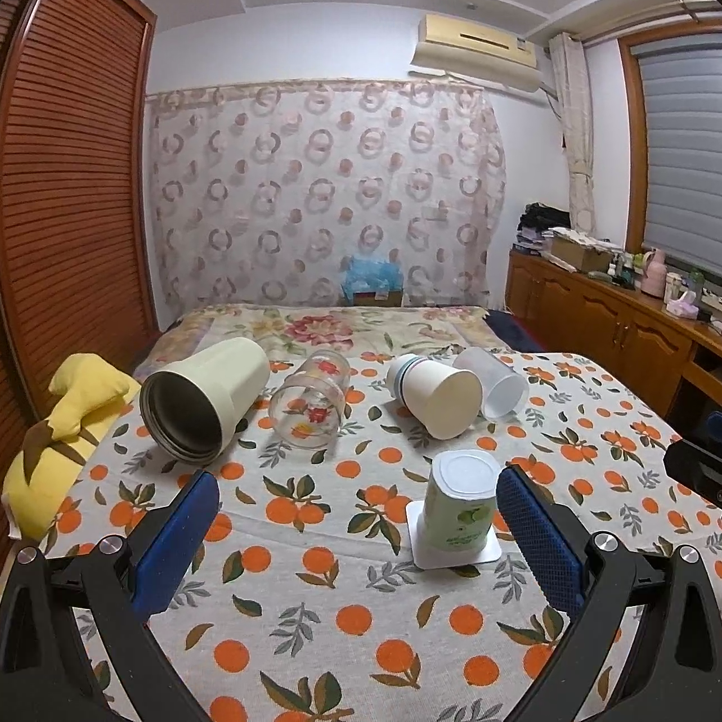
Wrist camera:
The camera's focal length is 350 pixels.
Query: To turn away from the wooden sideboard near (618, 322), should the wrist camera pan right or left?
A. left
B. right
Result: A
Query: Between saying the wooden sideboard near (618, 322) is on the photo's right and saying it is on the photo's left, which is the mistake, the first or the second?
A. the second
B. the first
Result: A
